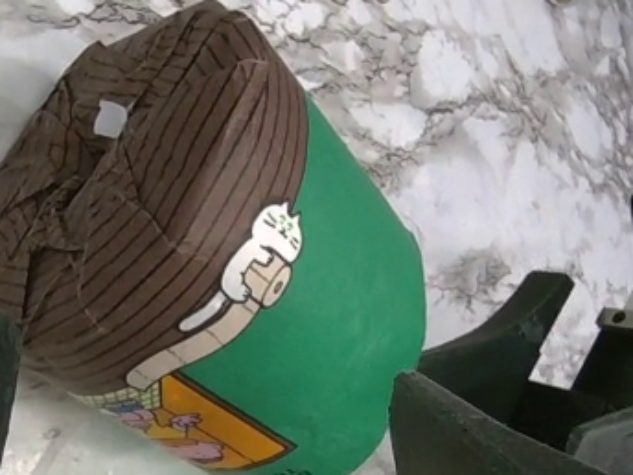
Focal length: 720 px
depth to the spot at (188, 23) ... 8 in.
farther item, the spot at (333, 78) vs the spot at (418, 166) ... The spot at (418, 166).
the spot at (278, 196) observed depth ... 7 in.
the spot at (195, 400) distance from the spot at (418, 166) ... 11 in.
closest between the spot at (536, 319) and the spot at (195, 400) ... The spot at (195, 400).
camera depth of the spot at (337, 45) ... 15 in.
